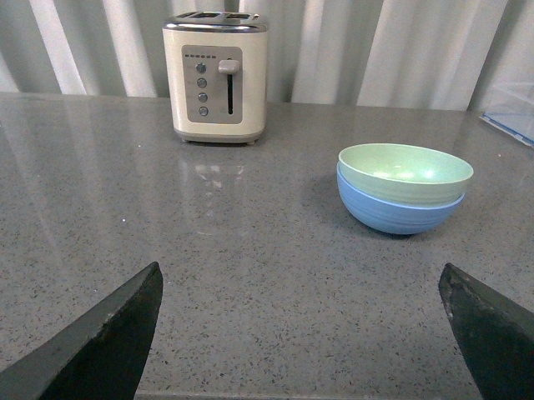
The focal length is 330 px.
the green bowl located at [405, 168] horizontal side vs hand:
right
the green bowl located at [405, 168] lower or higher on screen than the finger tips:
higher
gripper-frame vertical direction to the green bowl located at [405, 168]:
down
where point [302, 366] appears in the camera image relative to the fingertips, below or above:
below
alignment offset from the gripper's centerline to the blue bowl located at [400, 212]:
right: 11.6 centimeters; down: 9.2 centimeters
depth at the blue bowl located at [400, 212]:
31.1 centimeters
